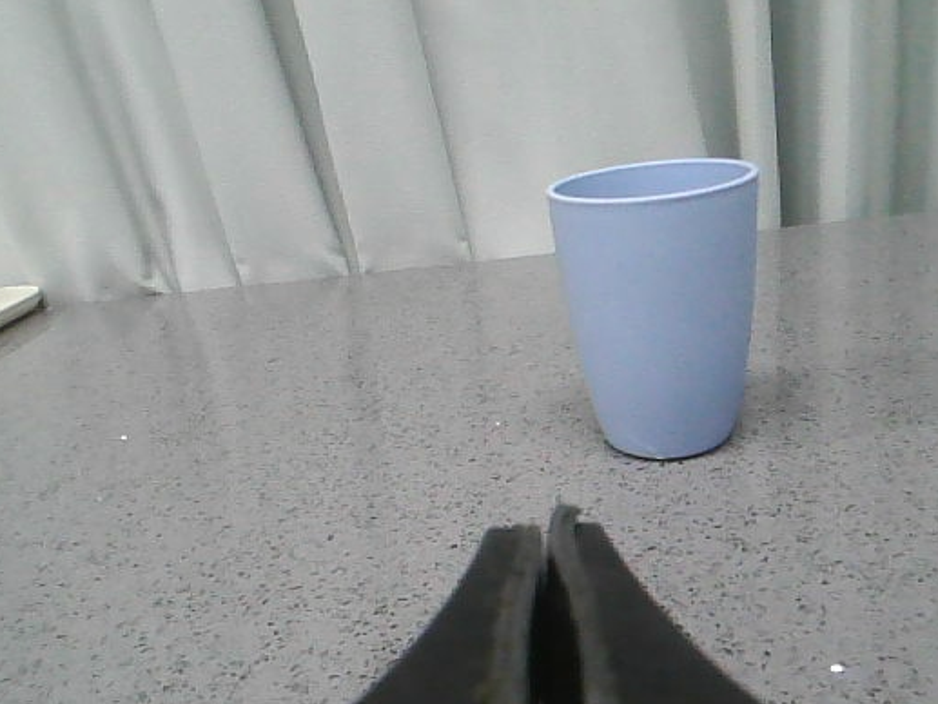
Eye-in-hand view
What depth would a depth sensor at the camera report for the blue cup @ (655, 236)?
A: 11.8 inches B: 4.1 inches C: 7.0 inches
A
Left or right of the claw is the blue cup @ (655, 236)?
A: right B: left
A
